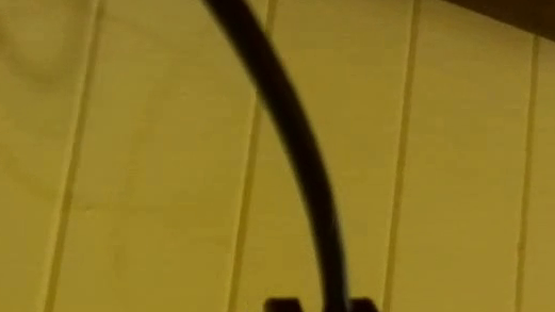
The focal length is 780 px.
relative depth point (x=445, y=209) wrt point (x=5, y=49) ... 10 cm
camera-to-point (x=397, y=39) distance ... 42 cm
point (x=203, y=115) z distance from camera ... 36 cm
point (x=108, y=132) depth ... 33 cm
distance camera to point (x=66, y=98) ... 33 cm
